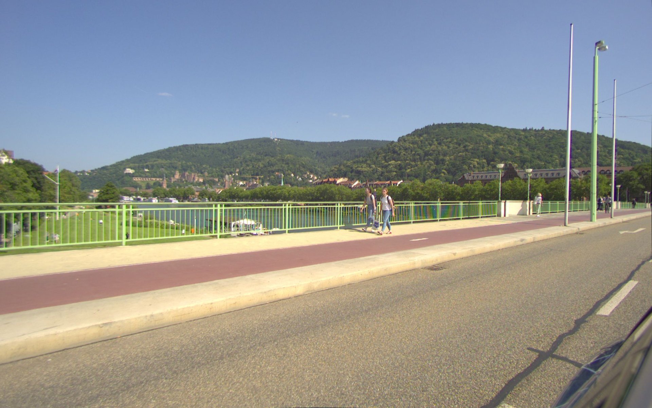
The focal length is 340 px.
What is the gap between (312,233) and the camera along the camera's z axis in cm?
1164

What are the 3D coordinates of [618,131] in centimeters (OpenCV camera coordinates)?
(2186, -487, 2482)

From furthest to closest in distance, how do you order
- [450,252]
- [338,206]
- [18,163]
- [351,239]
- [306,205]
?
1. [18,163]
2. [338,206]
3. [306,205]
4. [351,239]
5. [450,252]

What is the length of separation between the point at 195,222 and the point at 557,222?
58.8 feet

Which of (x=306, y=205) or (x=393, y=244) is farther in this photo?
(x=306, y=205)

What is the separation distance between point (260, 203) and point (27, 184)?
77.8m

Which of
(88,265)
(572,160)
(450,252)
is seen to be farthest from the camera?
(572,160)

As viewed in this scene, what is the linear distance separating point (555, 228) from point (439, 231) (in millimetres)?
6098

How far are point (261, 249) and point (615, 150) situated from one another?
28.7m

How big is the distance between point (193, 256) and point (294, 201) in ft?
16.2

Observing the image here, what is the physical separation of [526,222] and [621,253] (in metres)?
8.84

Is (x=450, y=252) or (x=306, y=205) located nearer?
(x=450, y=252)

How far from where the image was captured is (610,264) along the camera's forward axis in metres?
7.73

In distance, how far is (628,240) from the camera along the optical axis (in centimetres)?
1234

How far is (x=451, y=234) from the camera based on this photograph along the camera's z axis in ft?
39.4

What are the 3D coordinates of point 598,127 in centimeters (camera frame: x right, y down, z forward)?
(1715, -434, 2087)

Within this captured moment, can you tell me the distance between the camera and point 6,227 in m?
47.0

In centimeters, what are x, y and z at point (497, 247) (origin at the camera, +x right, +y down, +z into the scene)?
(531, 136, 1015)

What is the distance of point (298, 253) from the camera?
7.71 meters

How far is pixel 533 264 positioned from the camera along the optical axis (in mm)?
7740

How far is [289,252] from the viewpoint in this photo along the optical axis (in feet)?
25.9

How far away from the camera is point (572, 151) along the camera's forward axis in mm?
17133

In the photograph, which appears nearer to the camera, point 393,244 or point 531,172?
point 393,244
